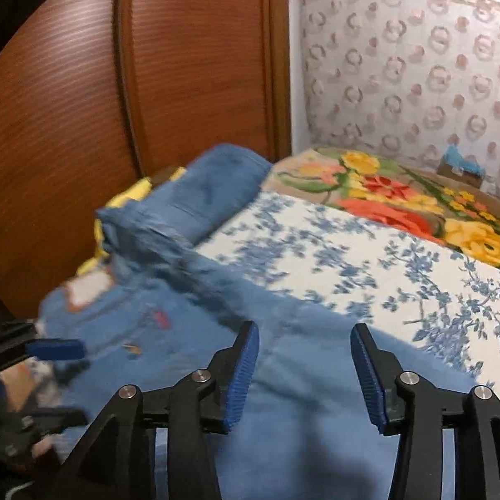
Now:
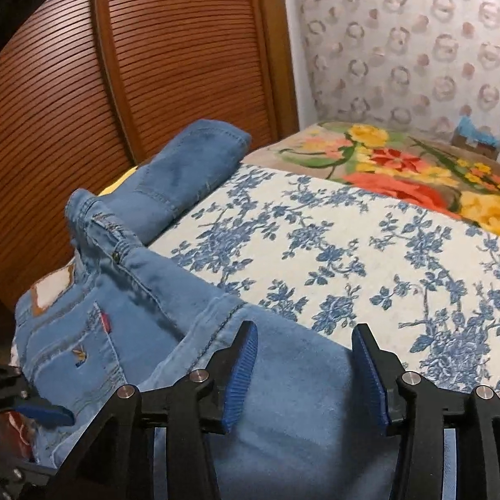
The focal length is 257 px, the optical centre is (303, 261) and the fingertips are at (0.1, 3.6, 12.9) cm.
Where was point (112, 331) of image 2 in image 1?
[171, 328]
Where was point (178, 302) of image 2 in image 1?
[250, 301]
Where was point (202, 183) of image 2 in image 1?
[232, 204]
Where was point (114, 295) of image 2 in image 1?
[168, 296]
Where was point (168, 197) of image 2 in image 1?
[204, 214]
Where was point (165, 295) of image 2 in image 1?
[236, 296]
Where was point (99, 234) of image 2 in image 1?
[159, 242]
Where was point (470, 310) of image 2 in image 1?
[453, 313]
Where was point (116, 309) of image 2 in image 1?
[171, 309]
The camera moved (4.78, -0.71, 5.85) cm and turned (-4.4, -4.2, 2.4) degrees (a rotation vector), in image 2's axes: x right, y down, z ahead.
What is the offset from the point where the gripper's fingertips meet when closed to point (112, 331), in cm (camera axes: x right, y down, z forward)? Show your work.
In image 1: (171, 328)
Lens distortion: too large to triangulate
Estimated depth ≈ 15.0 cm
Right of the camera ≈ -14.5 cm
Down from the camera ≈ 5.3 cm
Offset = (right, down, depth) - fingertips = (-14.5, 5.3, 15.0) - (0.1, 3.6, 12.9) = (-14.6, 1.7, 2.1) cm
Is that point where the fingertips would close? no
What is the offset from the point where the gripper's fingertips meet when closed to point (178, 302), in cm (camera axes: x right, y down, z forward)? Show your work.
In image 1: (250, 301)
Lens distortion: too large to triangulate
Estimated depth ≈ 14.2 cm
Right of the camera ≈ -7.6 cm
Down from the camera ≈ 2.5 cm
Offset = (right, down, depth) - fingertips = (-7.6, 2.5, 14.2) - (0.1, 3.6, 12.9) = (-7.7, -1.1, 1.3) cm
Is that point where the fingertips would close? no
